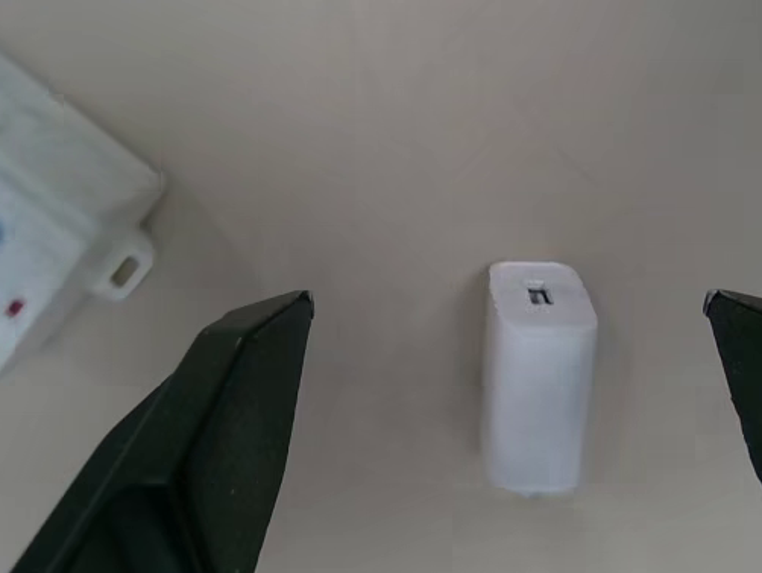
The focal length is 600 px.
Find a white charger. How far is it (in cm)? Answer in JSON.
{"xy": [538, 394], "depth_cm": 11.1}
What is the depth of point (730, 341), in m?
0.10
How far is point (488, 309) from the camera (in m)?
0.13
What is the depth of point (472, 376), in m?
0.14
